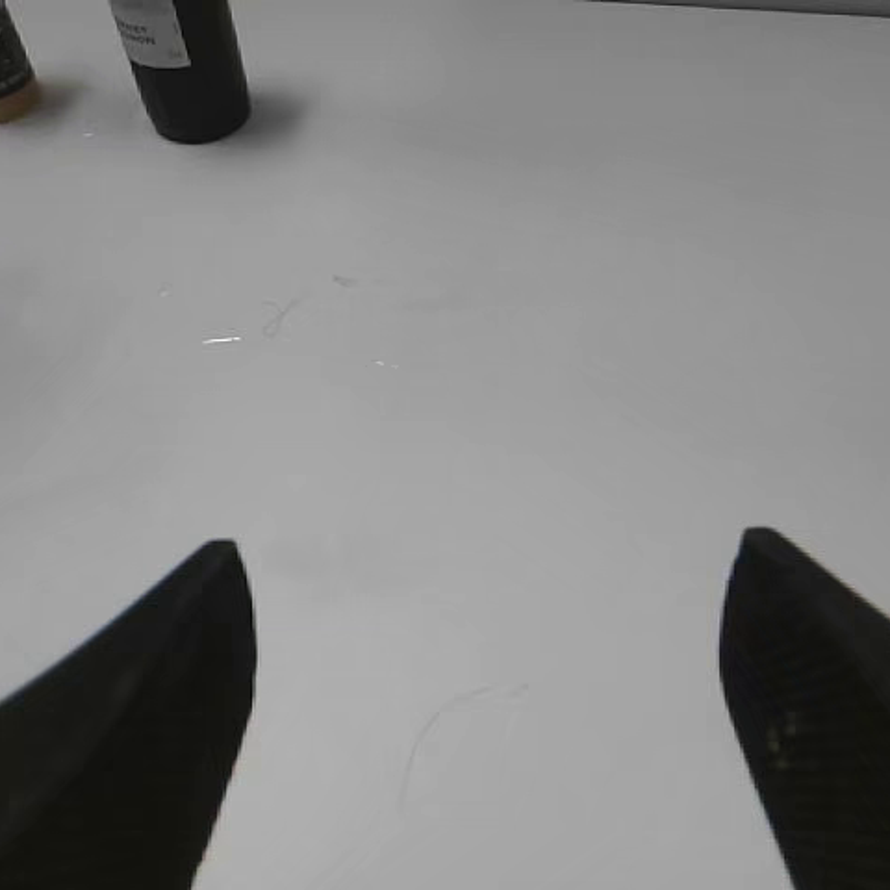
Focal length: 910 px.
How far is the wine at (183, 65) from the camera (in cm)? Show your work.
Physical span ≈ 5.9 cm
Edges: (133, 77), (240, 53)
Span in the image = √((240 - 133)² + (77 - 53)²) = 110 px
Distance from the camera = focal length × physical span / span in the image = 910 × 5.9 / 110 = 48.8 cm
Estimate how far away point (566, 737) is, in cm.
31.3
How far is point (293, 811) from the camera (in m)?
0.298
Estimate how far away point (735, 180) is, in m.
0.504
